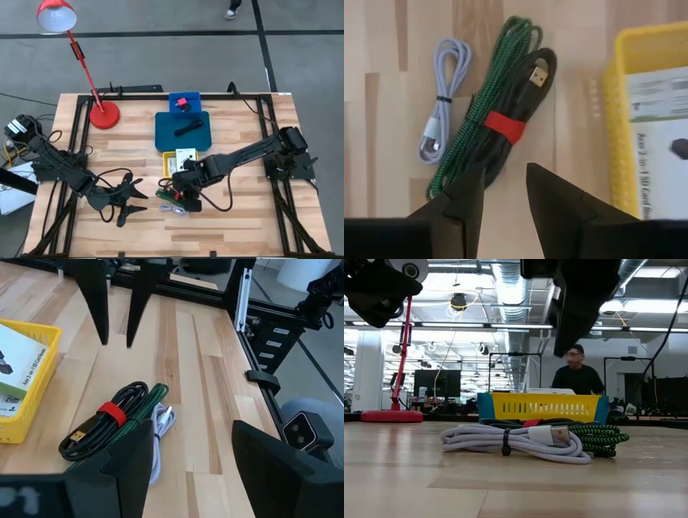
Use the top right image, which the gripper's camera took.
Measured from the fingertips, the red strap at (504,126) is 8.0 centimeters away.
